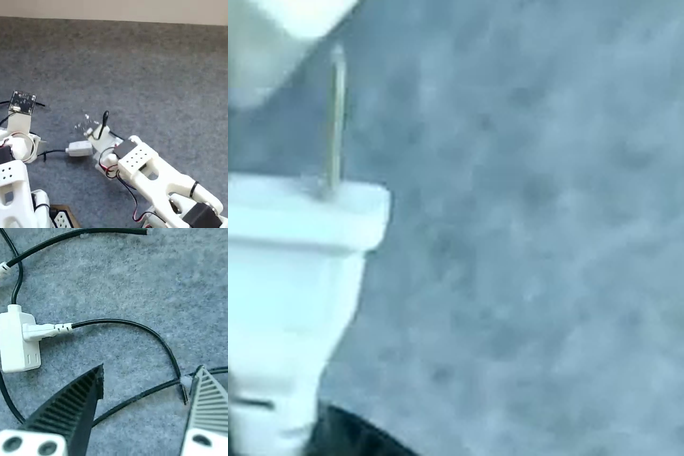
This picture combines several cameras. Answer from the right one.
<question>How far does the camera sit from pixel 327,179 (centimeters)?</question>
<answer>11.0 cm.</answer>
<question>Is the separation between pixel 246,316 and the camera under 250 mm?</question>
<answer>Yes.</answer>
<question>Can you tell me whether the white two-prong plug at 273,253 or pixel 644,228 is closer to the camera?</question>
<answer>The white two-prong plug at 273,253.</answer>
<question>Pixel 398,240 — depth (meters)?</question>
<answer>0.132 m.</answer>
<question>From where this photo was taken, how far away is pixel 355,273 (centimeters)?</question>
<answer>11.0 cm.</answer>
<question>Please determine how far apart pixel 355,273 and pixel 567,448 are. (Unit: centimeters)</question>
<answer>5.0 cm.</answer>
